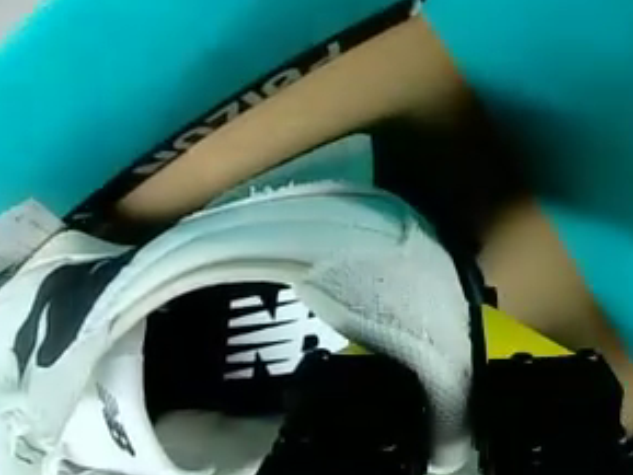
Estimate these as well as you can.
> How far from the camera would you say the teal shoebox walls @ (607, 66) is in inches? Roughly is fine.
I'd say 4 inches.
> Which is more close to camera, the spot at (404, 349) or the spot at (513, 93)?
That would be the spot at (404, 349).
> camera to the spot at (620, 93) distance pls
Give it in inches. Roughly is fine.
4 inches, roughly.
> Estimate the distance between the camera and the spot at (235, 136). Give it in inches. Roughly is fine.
9 inches or so.
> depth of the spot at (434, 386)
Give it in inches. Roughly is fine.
That's 3 inches.
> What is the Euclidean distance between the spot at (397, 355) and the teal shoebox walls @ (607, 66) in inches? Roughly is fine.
Approximately 3 inches.
